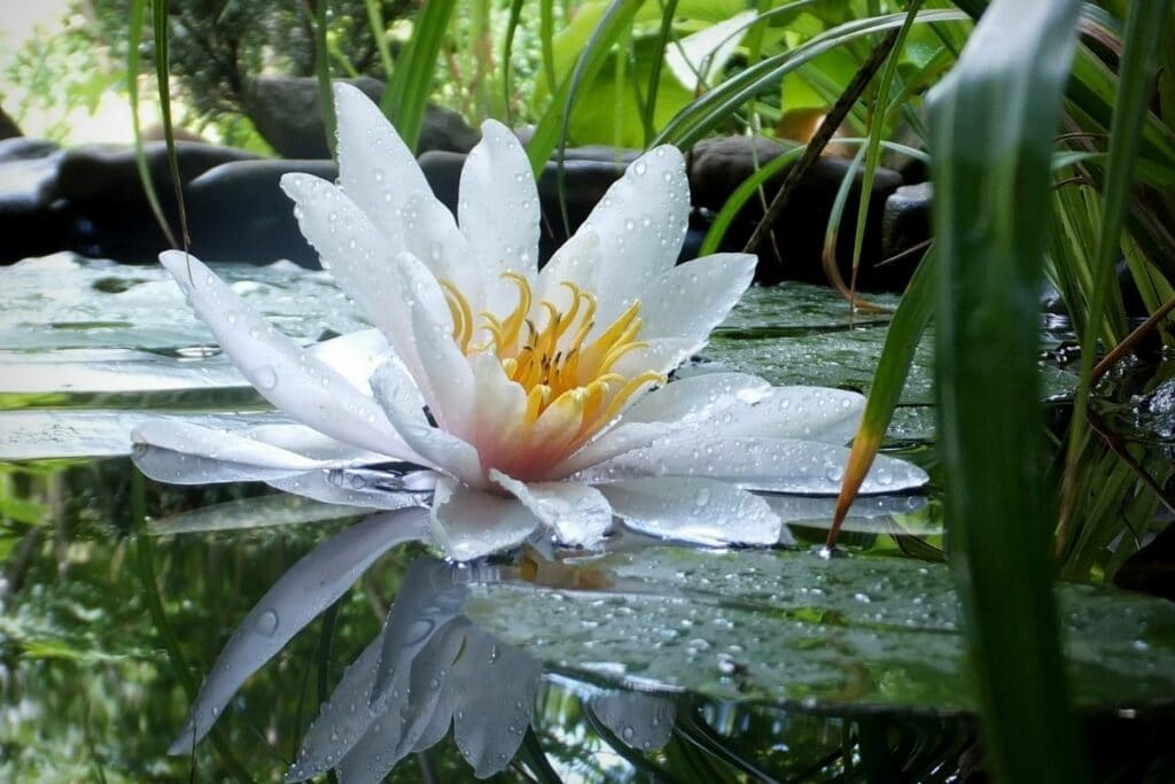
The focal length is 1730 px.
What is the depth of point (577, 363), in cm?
28.7
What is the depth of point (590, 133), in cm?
106.0
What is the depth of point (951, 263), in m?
0.16
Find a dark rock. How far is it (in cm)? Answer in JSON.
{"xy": [304, 116], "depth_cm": 160.8}
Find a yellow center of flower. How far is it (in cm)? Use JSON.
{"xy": [558, 352], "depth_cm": 29.0}
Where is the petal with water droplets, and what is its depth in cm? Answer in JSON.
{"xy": [760, 466], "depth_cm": 28.7}
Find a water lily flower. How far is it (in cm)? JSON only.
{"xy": [511, 366], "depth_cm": 28.2}
